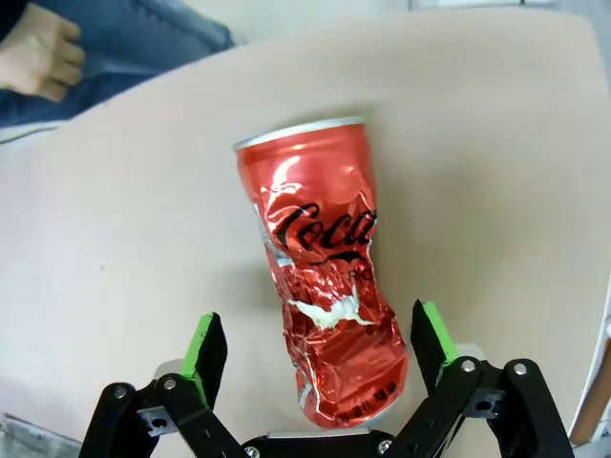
Does the surface at (522, 439) sit beyond the 3 centimetres mark from the camera? (yes/no)
=> yes
Does the surface at (347, 277) sit beyond the 7 centimetres mark from the camera? (yes/no)
=> yes
Does the surface at (296, 315) sit beyond the 7 centimetres mark from the camera? (yes/no)
=> yes
Does the surface at (479, 276) sit beyond the 34 centimetres mark from the camera? (yes/no)
=> no
Does the surface at (157, 271) sit beyond the 8.2 centimetres mark from the camera? (yes/no)
=> yes
Does the surface at (211, 288) sit beyond the 30 centimetres mark from the camera? (yes/no)
=> no
Compute the norm of the vector from the surface at (296, 315) to the surface at (549, 423). Use centimeters. Roughly is fine.
=> Straight line: 10 centimetres.
What's the z-distance of the surface at (549, 423) from the camera (centimeters)? Roughly is fine.
=> Looks like 7 centimetres.
